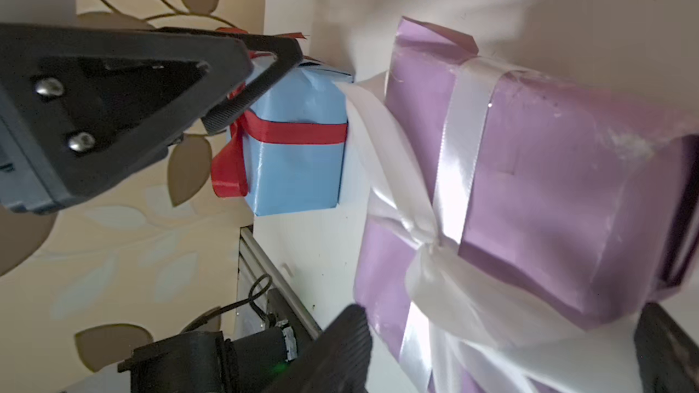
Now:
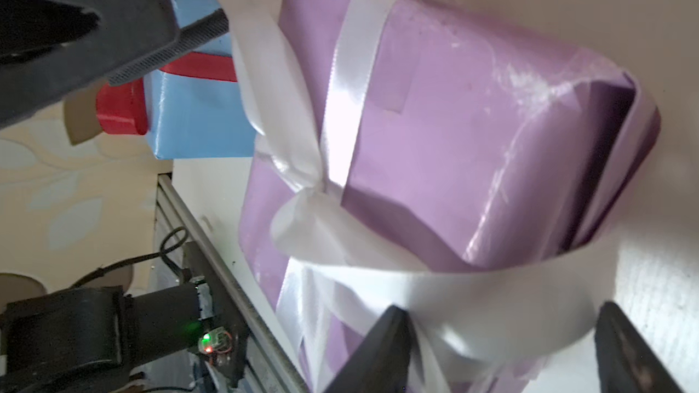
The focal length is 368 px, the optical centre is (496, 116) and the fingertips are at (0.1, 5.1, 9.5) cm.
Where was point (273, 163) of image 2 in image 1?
[399, 224]
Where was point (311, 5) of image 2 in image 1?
[417, 89]
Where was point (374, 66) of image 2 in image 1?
[483, 136]
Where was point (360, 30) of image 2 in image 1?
[466, 107]
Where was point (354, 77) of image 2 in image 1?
[464, 146]
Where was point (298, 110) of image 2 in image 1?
[413, 177]
